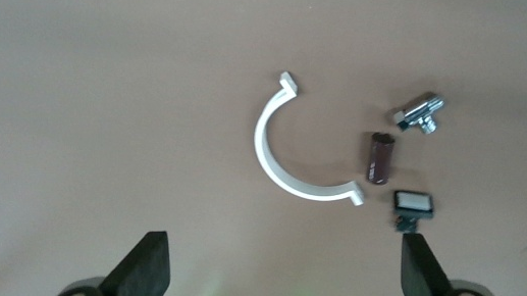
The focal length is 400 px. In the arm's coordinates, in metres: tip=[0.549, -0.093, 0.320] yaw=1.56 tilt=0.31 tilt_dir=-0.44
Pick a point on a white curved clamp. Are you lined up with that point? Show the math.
White curved clamp: pixel (321, 193)
Spot straight below the gripper: (336, 57)
Offset right in the image ≈ -0.018 m
Offset up in the image ≈ -0.182 m
Image right, in the arm's axes = (cos(yaw), sin(yaw)) = (cos(1.56), sin(1.56)) = (0.011, 1.000)
Image up, in the arm's axes = (-sin(yaw), cos(yaw)) = (-1.000, 0.011)
Move = offset right × image right + offset up × image up = -0.018 × (0.011, 1.000) + (-0.182) × (-1.000, 0.011) = (0.182, -0.020) m
New position = tip + move = (0.549, -0.093) + (0.182, -0.020) = (0.731, -0.113) m
Length of the move = √(0.182² + (-0.020)²) = 0.183 m
Lined up (within 0.02 m)? 0.183 ≥ 0.02, so no
